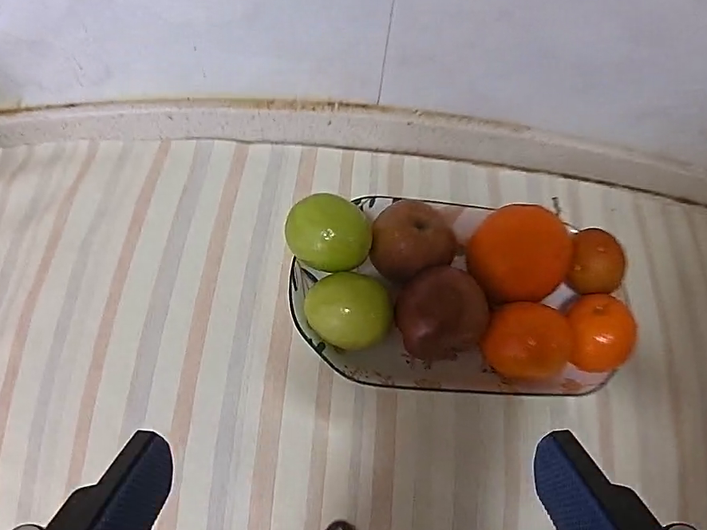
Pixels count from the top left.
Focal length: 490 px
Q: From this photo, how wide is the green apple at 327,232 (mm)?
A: 58
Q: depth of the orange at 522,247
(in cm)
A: 33
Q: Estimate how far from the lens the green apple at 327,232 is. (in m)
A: 0.33
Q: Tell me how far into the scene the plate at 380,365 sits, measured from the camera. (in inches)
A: 14
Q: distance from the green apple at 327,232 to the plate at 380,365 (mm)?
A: 101
